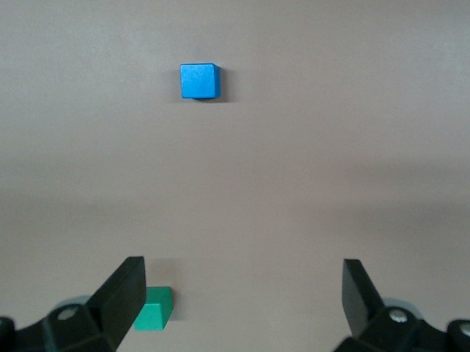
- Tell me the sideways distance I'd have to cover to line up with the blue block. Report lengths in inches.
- left 3.4 inches
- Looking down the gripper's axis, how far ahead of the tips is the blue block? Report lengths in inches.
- about 13.2 inches
